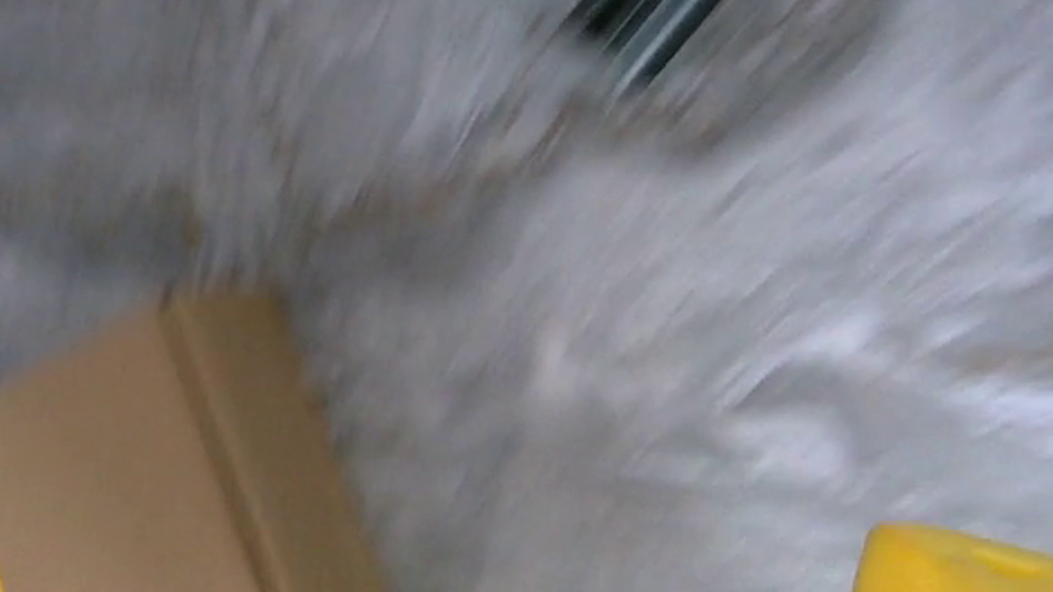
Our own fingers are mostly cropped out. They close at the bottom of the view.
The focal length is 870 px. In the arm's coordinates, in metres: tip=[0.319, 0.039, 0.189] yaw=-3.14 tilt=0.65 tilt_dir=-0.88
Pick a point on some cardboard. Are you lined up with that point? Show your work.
Cardboard: pixel (152, 488)
Spot straight below the gripper: (689, 386)
Error right in the picture ~ -0.151 m
Error up in the picture ~ -0.030 m
Picture right, in the arm's axes = (cos(yaw), sin(yaw)) = (cos(-3.14), sin(-3.14)) = (-1.000, -0.002)
Picture up, in the arm's axes = (-sin(yaw), cos(yaw)) = (0.002, -1.000)
Move = error right * picture right + error up * picture up = -0.151 * (-1.000, -0.002) + (-0.030) * (0.002, -1.000) = (0.151, 0.030) m
Goal = tip + move = (0.319, 0.039) + (0.151, 0.030) = (0.470, 0.069) m
Length of the move = sqrt(0.151**2 + 0.030**2) = 0.154 m
Lined up (within 0.02 m)? 0.154 >= 0.02, so no
